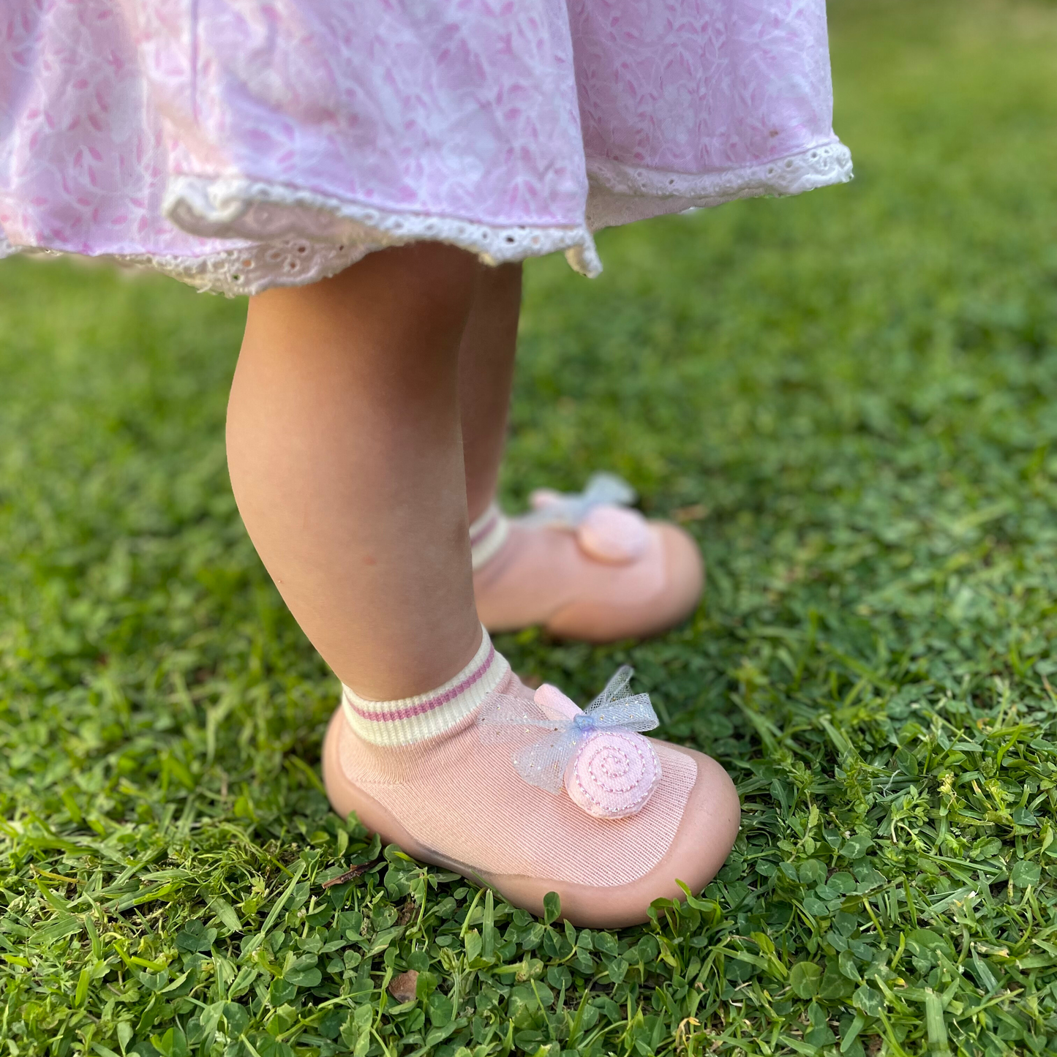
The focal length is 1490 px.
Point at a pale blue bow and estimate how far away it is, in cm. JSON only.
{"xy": [562, 728], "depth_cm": 49.9}
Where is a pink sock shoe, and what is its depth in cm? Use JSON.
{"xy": [533, 791], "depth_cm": 49.4}
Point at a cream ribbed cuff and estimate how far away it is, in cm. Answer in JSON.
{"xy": [426, 706], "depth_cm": 49.0}
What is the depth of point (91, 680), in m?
0.619
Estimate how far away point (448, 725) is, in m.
0.495
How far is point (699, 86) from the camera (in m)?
0.455
